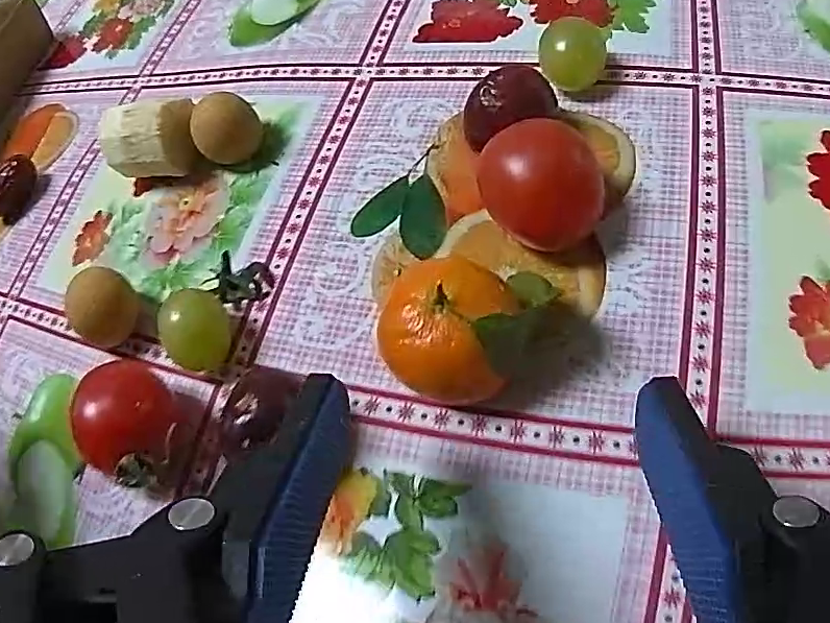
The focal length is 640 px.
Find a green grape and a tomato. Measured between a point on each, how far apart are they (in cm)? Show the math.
Green grape: pixel (574, 48), depth: about 19.7 cm
Tomato: pixel (538, 170), depth: about 15.8 cm
Difference in the image plane: about 4.5 cm
Depth difference = 19.7 - 15.8 = 3.9 cm
Straight-line distance = sqrt(difference in the image plane^2 + depth difference^2) = sqrt(4.5^2 + 3.9^2) = 6.0 cm
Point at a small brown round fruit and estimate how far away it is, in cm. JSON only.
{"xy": [225, 128], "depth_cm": 20.4}
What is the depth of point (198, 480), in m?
0.150
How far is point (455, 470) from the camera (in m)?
0.143
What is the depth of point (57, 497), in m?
0.151
